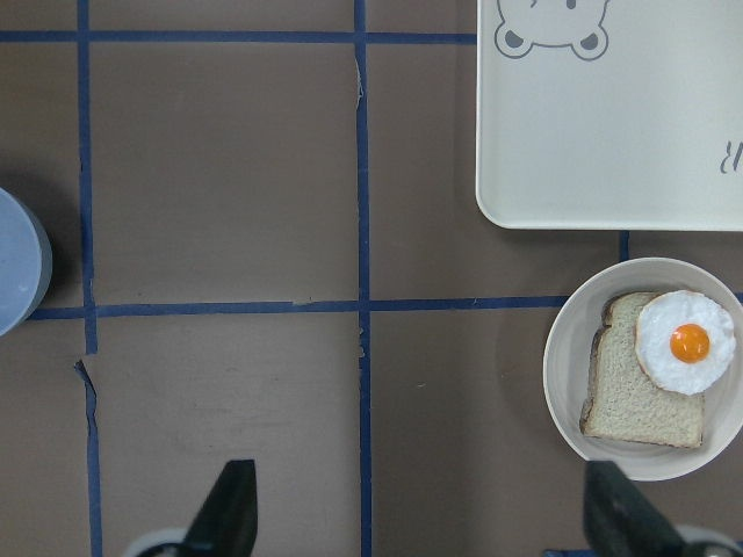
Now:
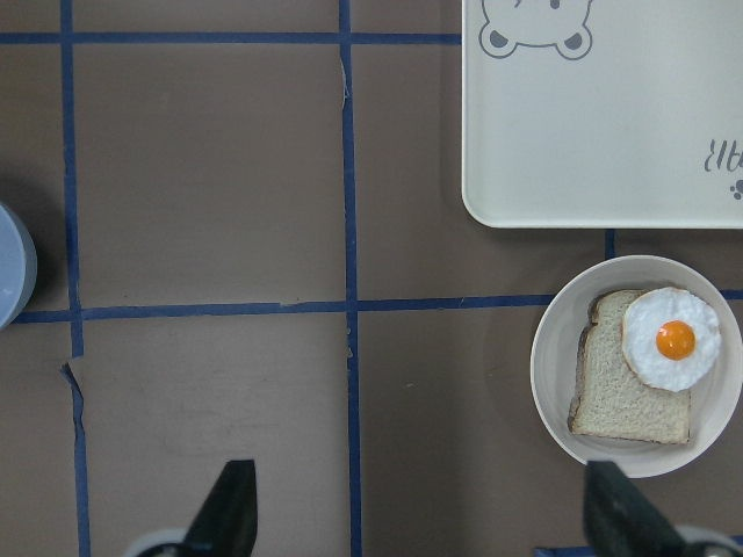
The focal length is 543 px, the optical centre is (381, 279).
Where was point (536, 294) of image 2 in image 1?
[550, 295]
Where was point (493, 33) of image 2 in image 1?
[509, 33]
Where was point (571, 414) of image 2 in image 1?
[583, 417]
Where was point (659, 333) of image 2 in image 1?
[674, 336]
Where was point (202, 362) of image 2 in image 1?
[215, 360]
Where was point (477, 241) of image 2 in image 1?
[491, 242]
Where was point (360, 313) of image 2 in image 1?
[372, 313]
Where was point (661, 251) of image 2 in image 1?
[675, 253]
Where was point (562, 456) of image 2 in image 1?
[573, 458]
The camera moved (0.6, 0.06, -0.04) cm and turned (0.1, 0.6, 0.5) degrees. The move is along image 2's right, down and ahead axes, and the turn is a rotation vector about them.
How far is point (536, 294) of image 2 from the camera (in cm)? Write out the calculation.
Match in image 1: (550, 295)
Lens distortion: small
With the camera's turn undone = (550, 295) rotated by (-0.1, -0.6, -0.5) degrees = (544, 294)
Shift in x = 544 - 536 = 8 px, too small to triangulate
Estimated depth ≈ 50.2 cm
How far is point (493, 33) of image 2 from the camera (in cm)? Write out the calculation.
Match in image 1: (509, 33)
Lens distortion: small
With the camera's turn undone = (509, 33) rotated by (-0.1, -0.6, -0.5) degrees = (501, 34)
Shift in x = 501 - 493 = 8 px, too small to triangulate
Estimated depth ≈ 47.1 cm
